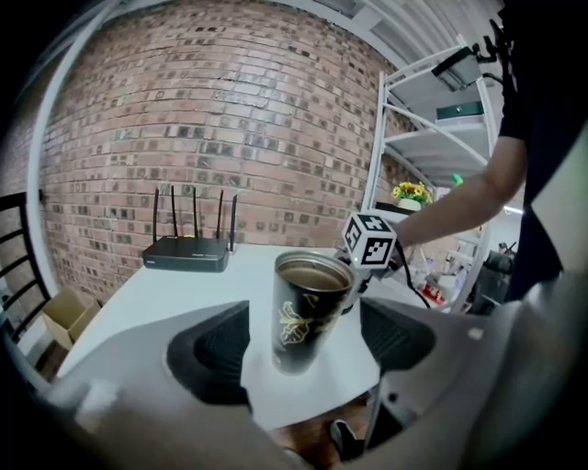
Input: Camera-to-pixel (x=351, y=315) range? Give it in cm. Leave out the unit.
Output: 28.8
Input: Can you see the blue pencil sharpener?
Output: No
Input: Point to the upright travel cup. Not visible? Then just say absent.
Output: (x=310, y=308)
